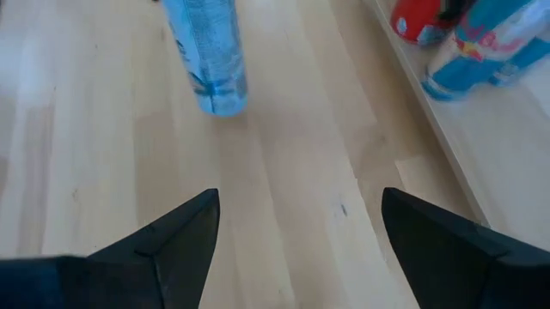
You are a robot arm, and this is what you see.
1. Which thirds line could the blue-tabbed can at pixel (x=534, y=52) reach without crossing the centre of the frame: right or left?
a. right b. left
a
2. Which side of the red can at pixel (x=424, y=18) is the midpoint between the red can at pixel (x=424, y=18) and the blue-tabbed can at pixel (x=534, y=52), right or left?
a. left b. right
b
